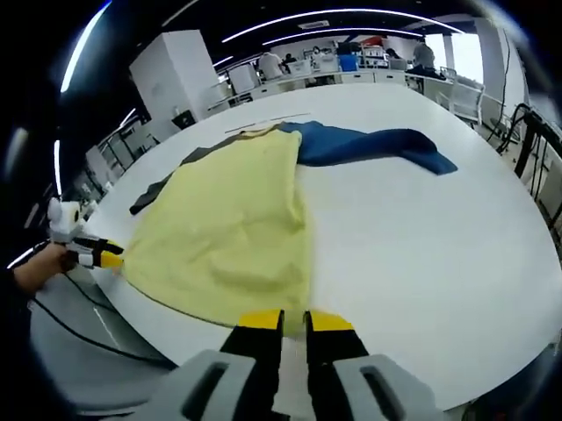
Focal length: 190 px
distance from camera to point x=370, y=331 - 103mm.
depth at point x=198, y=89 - 2121mm.
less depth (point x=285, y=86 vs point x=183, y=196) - Point x=183, y=196.
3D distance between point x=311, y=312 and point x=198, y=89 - 3385mm.
